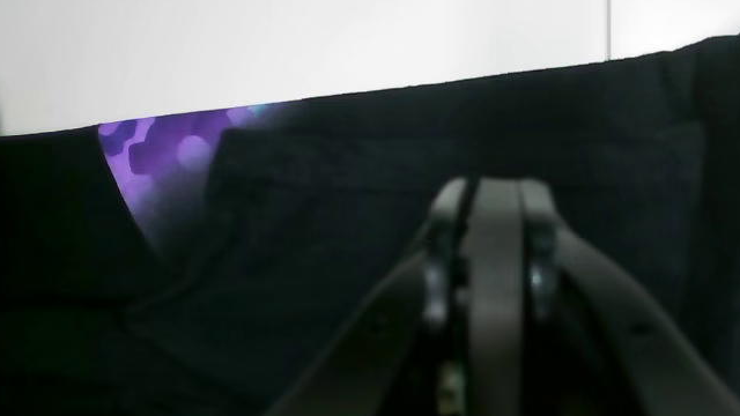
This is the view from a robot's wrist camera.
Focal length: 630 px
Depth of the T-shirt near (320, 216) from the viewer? 24cm
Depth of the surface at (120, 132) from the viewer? 29cm
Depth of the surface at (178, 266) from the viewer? 27cm
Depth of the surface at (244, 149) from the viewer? 26cm
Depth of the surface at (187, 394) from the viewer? 26cm
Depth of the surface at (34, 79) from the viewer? 32cm
